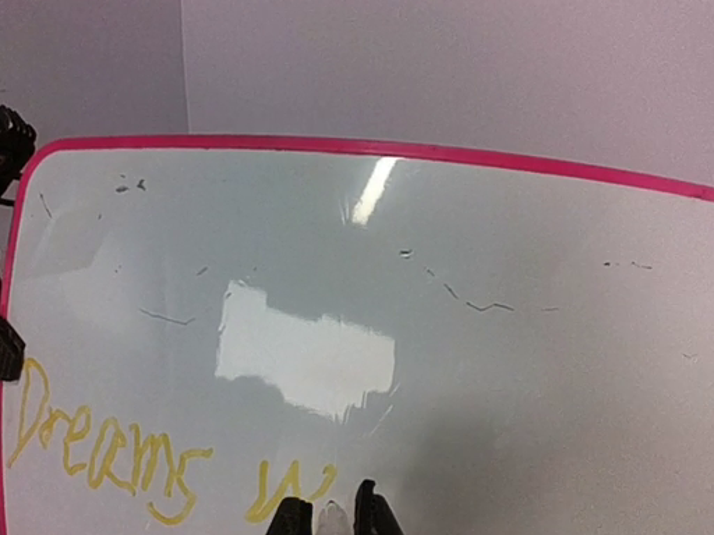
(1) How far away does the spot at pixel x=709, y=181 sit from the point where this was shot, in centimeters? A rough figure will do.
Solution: It's about 43 cm away.
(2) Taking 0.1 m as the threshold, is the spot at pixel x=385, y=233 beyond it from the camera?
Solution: Yep.
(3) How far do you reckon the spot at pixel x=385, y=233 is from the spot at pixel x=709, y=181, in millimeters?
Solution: roughly 470 mm
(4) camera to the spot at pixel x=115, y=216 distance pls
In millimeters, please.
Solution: 185 mm.
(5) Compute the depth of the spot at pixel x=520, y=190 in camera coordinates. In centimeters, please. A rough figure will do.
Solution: 16 cm from the camera.
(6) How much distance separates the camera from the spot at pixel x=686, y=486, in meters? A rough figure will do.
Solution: The depth is 0.14 m.
